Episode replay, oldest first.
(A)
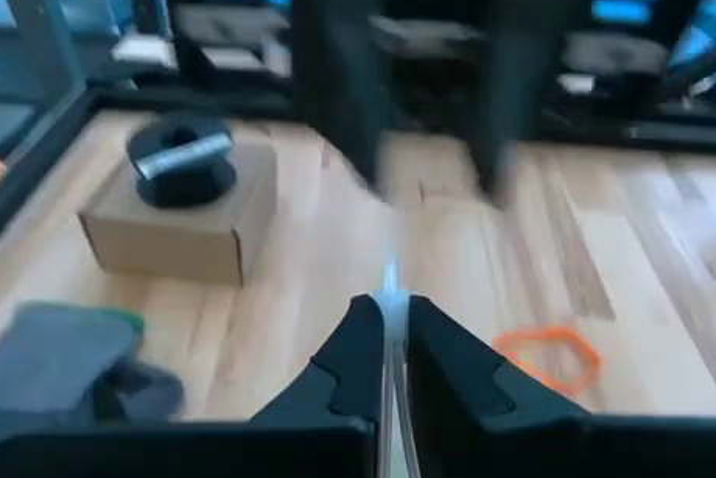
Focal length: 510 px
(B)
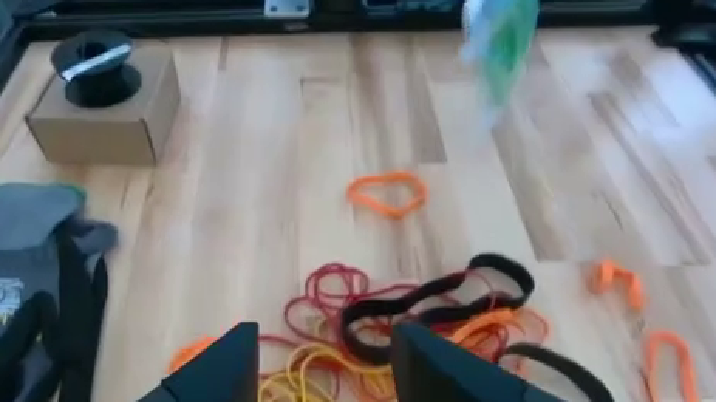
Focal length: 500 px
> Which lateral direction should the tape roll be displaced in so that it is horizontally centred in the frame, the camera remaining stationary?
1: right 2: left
1: right
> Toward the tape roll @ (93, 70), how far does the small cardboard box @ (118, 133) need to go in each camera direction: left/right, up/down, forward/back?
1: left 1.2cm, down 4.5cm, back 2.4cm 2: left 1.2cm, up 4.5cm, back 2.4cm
2: left 1.2cm, up 4.5cm, back 2.4cm
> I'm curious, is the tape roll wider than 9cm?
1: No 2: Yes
1: No
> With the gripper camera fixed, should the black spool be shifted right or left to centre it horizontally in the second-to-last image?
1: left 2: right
2: right
